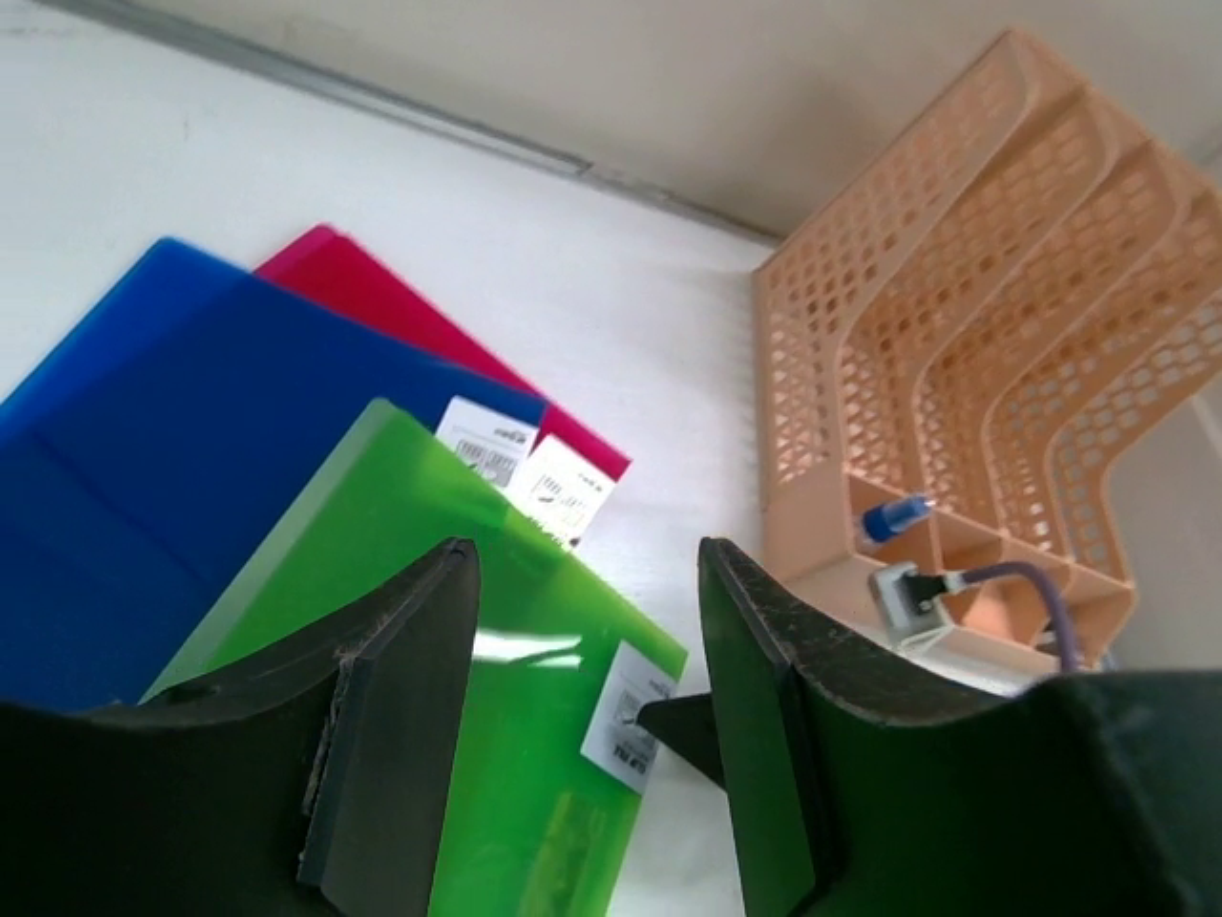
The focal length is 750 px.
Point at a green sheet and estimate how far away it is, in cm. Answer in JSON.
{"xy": [537, 831], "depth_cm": 37.3}
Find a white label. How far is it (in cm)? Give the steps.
Pixel: (617, 744)
Opposite edges: (610, 774), (650, 664)
Size in pixels = √((650 - 610)² + (774 - 664)²) = 117 px
Actual size ≈ 6.8 cm
Distance = focal length · actual size / size in pixels = 750 · 6.8 / 117 = 43.6 cm
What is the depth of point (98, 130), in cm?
43.7
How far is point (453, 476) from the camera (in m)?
0.410
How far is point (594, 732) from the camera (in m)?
0.410
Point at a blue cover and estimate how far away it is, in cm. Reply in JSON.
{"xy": [172, 428], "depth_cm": 37.3}
